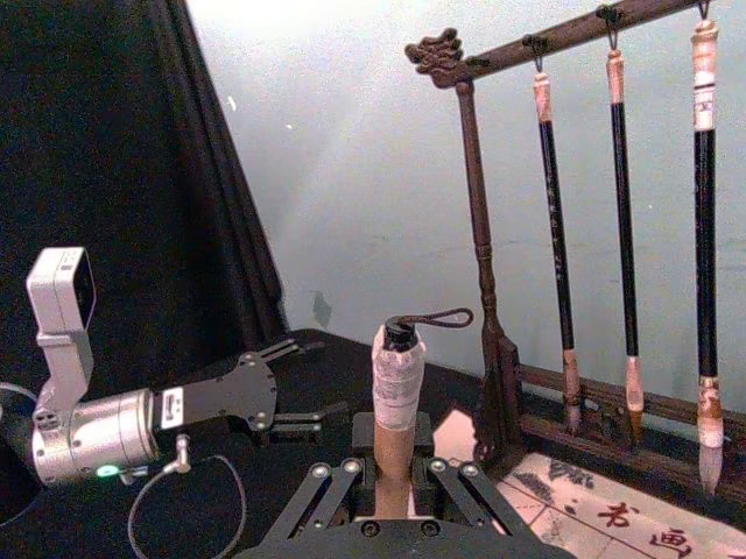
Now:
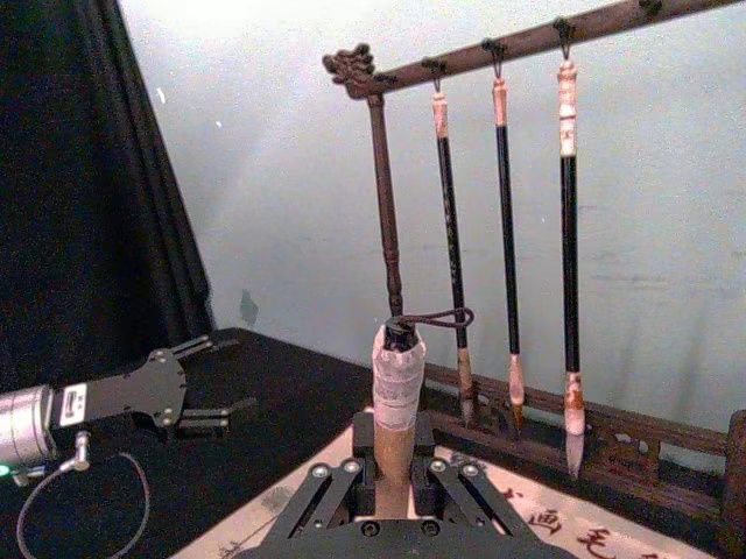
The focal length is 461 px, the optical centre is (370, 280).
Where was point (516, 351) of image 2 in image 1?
[635, 352]
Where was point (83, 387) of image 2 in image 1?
[179, 390]
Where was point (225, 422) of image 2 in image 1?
[318, 426]
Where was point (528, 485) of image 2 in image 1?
[648, 500]
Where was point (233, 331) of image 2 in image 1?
[307, 332]
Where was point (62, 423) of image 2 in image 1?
[163, 426]
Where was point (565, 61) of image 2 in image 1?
[703, 20]
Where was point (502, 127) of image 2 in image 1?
[619, 104]
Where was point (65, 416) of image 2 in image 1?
[166, 419]
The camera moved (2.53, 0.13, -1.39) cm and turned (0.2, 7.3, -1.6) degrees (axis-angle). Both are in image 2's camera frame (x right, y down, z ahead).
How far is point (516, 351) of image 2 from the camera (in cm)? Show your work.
Same point in image 1: (635, 352)
Lens distortion: small
Without the rotation = (635, 352) rotated by (-0.2, -7.3, 1.6) degrees = (560, 355)
Parallax in x = 560 − 516 = 44 px
Pixels from centre = 560 − 370 = 190 px
Depth = (focal length × move right − pixels from centre × move ahead) / parallax = (461 × 2.53 − 190 × (-1.39)) / 44 = (1166.33 − (-264.1)) / 44 = 1430.43 / 44 = 32.5 cm
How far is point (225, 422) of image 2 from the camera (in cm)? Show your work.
Same point in image 1: (318, 426)
Lens distortion: small
Without the rotation = (318, 426) rotated by (-0.2, -7.3, 1.6) degrees = (253, 429)
Parallax in x = 253 − 225 = 28 px
Pixels from centre = 253 − 370 = -117 px
Depth = (focal length × move right − pixels from centre × move ahead) / parallax = (461 × 2.53 − (-117) × (-1.39)) / 28 = (1166.33 − 162.63) / 28 = 1003.7 / 28 = 35.8 cm
